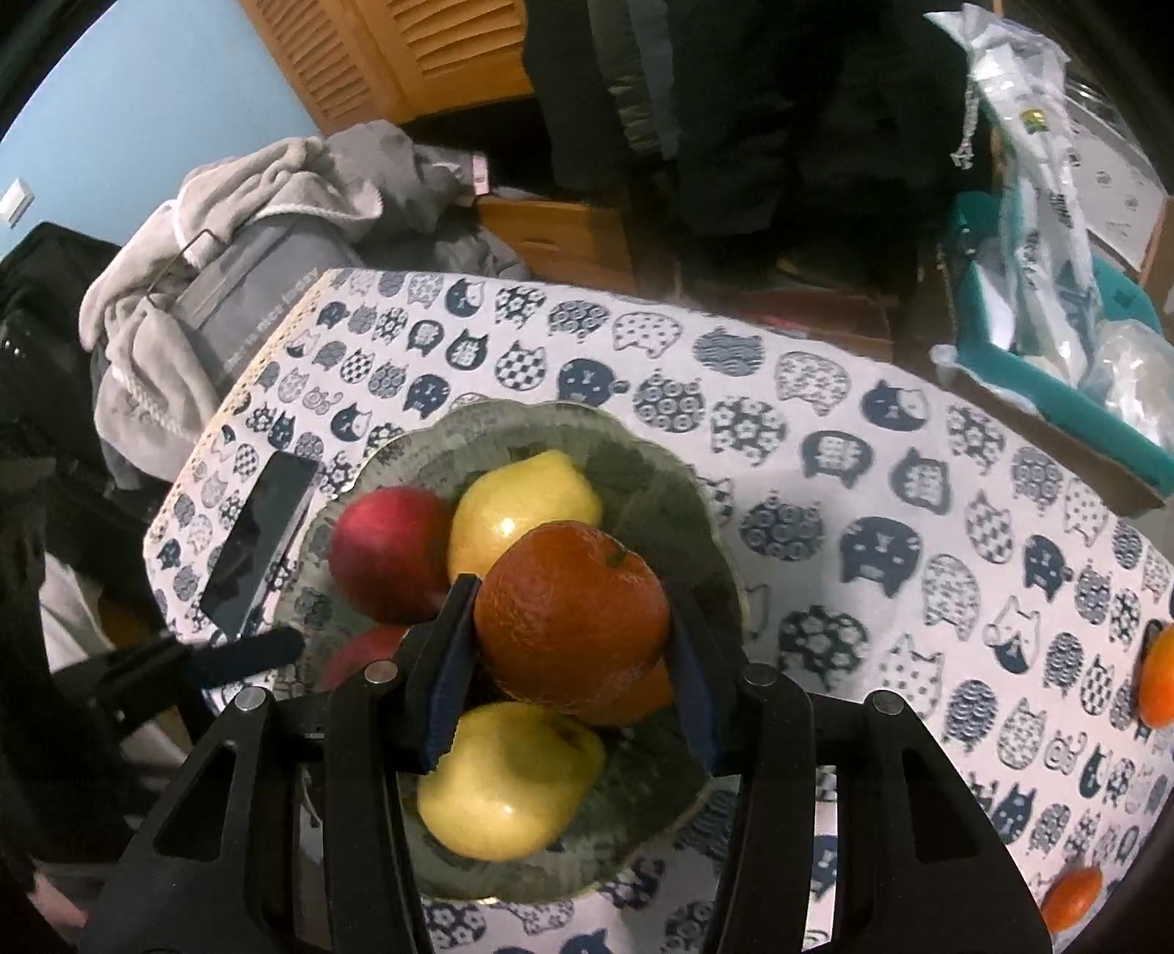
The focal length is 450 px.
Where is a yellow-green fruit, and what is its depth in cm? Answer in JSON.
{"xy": [507, 501], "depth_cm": 20.0}
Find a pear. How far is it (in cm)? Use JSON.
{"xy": [519, 766], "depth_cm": 13.2}
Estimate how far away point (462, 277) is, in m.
0.340
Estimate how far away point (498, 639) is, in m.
0.094
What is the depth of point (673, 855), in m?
0.133
